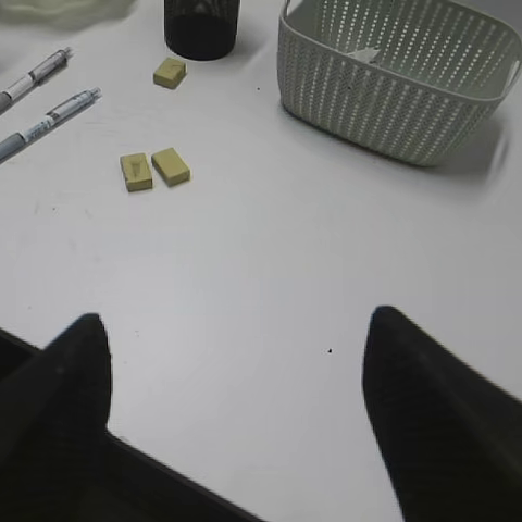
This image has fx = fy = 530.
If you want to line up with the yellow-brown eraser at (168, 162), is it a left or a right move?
left
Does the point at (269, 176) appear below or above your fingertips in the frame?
above
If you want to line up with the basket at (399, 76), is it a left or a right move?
right
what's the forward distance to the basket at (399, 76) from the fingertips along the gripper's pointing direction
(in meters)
about 0.340m
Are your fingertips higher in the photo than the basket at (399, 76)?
no
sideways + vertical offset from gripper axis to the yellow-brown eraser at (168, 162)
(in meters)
left by 0.056m and down by 0.055m
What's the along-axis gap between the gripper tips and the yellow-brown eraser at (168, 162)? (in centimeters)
about 34.7cm
